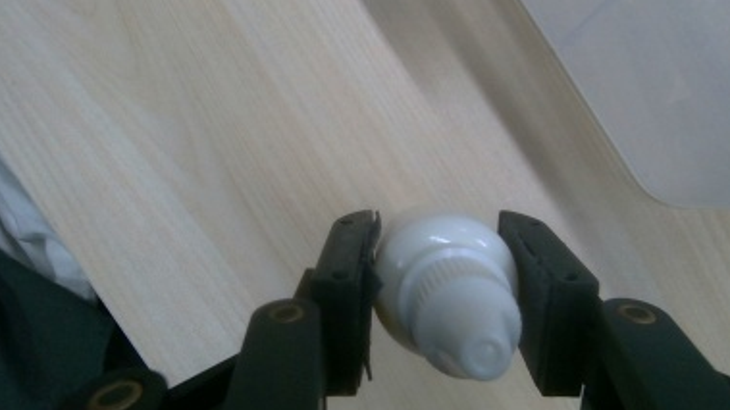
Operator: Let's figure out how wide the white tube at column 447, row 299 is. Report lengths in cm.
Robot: 2.8
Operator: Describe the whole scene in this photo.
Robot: A black gripper is holding a small white bottle above a light wood-grain surface. Part of a pale, translucent plastic item with a rounded corner shows at the upper right. White and dark fabric is visible at the left edge.
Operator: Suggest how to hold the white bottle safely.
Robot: Grip its sides gently, without squeezing hard.
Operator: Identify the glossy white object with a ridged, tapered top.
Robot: It is a small white plastic bottle with a screw cap.
